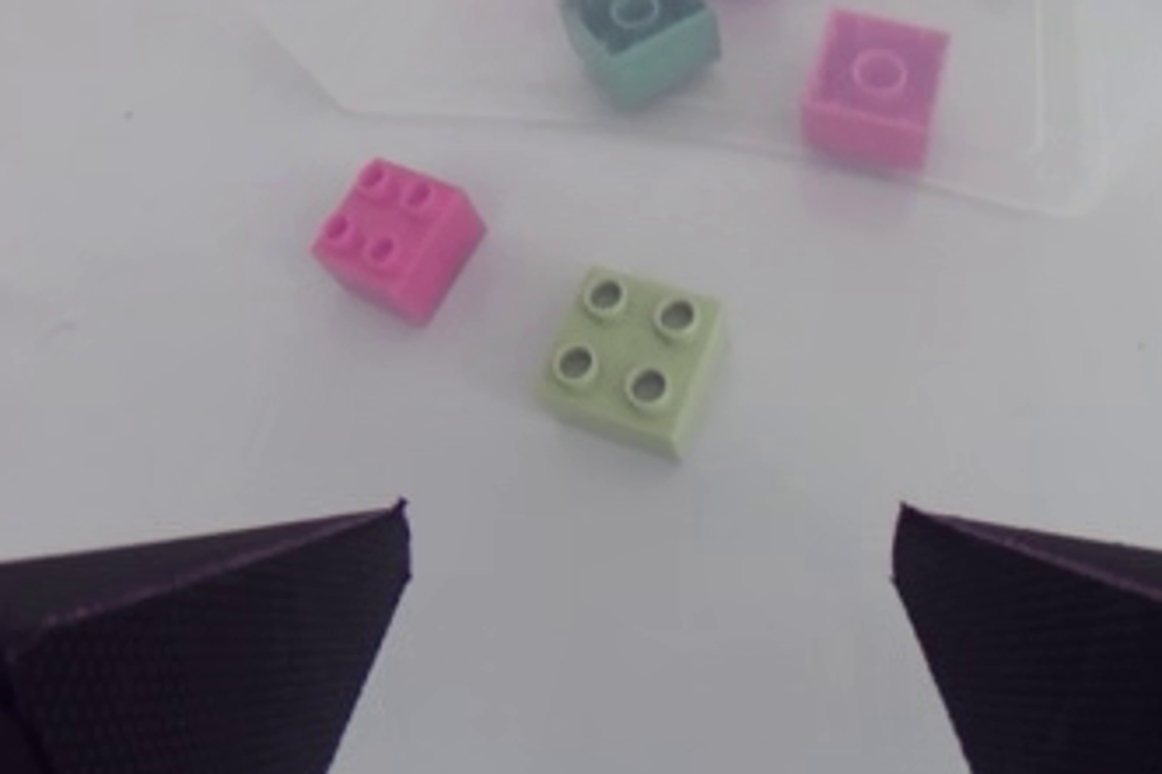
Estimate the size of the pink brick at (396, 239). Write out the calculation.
Real span ~ 3.3 cm
Edges: (364, 293), (433, 179)
Apparent span = sqrt((433 - 364)**2 + (293 - 179)**2) = 133 px
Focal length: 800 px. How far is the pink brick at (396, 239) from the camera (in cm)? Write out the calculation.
Depth = focal length * real span / apparent span = 800 * 3.3 / 133 = 19.8 cm
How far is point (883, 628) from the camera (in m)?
0.15
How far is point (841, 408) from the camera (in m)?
0.17
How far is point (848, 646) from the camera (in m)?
0.15
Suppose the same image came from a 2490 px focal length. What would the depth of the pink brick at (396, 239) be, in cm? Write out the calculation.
Depth = focal length * real span / apparent span = 2490 * 3.3 / 133 = 61.8 cm
